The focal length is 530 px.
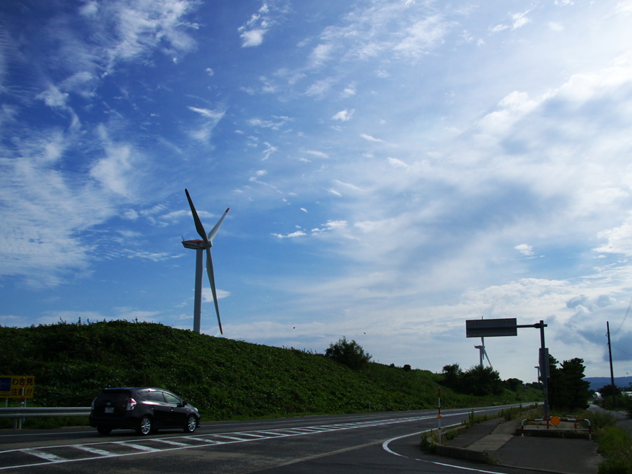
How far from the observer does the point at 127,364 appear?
32820mm

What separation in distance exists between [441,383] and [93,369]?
194 feet

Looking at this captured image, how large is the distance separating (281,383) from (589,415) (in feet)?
78.5

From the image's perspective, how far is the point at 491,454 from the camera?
41.9ft

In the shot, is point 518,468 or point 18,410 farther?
point 18,410

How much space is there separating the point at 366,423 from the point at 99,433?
13.2m

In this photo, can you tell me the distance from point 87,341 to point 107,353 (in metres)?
2.07

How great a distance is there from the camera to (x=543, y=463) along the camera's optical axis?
11.7 metres

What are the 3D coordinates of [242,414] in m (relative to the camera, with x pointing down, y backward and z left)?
(10.42, -31.35, 4.31)

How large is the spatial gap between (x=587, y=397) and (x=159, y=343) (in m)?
33.0

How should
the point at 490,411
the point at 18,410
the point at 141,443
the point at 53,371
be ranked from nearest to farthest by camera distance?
the point at 141,443 < the point at 18,410 < the point at 53,371 < the point at 490,411

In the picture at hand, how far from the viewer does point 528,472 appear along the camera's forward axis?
10212mm

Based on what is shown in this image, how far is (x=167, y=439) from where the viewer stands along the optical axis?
14757 millimetres

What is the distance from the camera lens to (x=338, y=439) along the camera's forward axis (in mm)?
16503

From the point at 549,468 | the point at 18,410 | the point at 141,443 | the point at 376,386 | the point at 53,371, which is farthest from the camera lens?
the point at 376,386

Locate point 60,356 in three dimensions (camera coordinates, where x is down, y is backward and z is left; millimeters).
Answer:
(7086, -32014, 15060)

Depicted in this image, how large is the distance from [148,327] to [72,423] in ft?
79.5

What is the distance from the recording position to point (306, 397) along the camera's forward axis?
4150cm

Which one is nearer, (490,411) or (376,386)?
(490,411)

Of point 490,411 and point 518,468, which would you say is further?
point 490,411

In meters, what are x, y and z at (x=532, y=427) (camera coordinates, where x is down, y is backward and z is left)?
(7.59, -20.83, -8.60)

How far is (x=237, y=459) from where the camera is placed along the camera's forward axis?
10722mm

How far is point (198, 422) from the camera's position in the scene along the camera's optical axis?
716 inches
